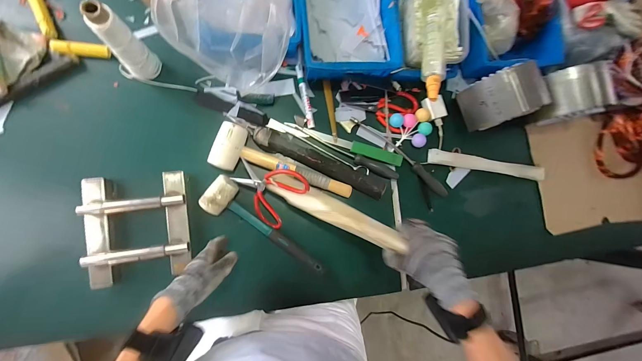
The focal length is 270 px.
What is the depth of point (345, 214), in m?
0.476
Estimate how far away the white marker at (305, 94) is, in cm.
60.2
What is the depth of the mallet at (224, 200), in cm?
55.9
